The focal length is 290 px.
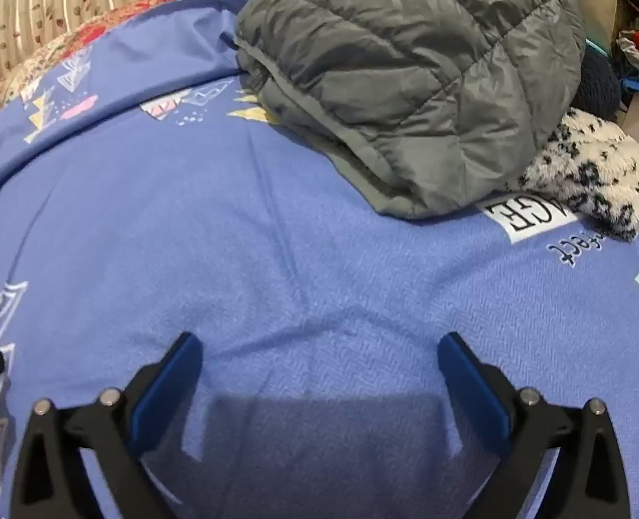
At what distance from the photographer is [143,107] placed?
32.0 centimetres

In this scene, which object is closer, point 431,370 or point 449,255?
point 431,370

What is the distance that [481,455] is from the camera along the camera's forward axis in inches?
3.77

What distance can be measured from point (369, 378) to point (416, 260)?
0.252ft

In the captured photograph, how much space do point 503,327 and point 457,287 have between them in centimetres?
3.8

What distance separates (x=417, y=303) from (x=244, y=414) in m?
0.106

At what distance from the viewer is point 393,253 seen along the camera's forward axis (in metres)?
0.168

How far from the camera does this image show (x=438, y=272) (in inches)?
6.28

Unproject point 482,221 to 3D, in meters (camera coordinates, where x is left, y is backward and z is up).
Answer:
(-0.119, -0.183, 0.028)

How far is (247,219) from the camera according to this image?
0.615 feet

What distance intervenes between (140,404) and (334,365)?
0.292ft

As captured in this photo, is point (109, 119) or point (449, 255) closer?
point (449, 255)

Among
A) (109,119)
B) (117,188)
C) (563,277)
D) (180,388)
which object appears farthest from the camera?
(109,119)

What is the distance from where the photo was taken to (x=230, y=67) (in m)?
0.341

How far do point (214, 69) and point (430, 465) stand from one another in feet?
1.586

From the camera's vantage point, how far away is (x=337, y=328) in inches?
5.52

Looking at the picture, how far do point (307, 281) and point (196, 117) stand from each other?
27.7cm

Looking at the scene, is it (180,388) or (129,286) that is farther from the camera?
(129,286)

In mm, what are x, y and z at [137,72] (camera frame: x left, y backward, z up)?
(286, -305, 294)

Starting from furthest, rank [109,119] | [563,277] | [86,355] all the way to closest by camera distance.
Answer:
[109,119]
[563,277]
[86,355]

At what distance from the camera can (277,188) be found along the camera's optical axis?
0.207 meters

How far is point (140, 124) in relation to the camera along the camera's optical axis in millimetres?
306

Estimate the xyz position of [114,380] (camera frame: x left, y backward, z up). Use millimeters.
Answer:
(109, -113, -65)
